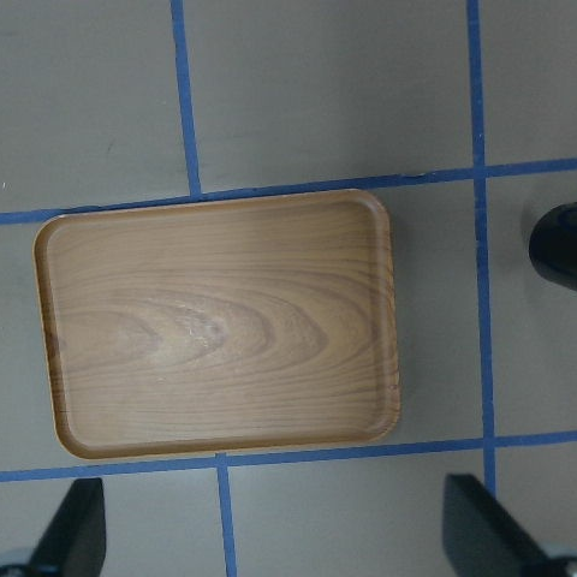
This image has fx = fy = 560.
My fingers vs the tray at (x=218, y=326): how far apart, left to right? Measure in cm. The arm's lateral step to align the jaws with the tray at (x=218, y=326) is 2.3 centimetres to the left.
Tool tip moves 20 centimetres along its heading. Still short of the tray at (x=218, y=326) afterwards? Yes
